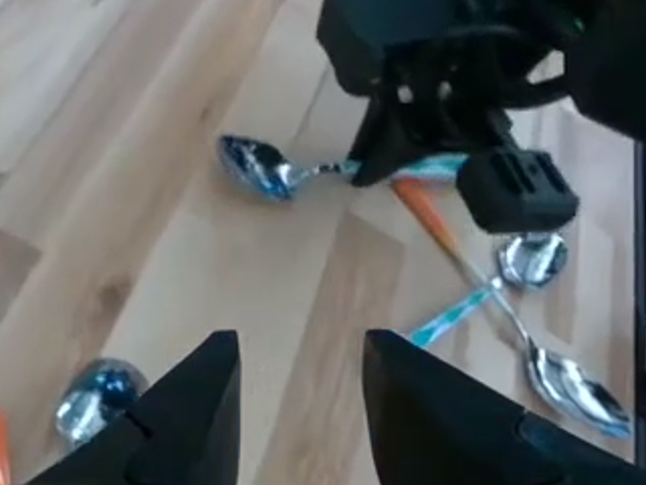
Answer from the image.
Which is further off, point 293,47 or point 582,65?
Point 293,47 lies farther out.
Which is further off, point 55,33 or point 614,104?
Point 55,33 lies farther out.
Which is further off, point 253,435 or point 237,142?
Point 237,142 lies farther out.
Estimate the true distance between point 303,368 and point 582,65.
They're about 18.6 centimeters apart.
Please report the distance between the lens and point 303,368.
Close to 33.0 centimeters.
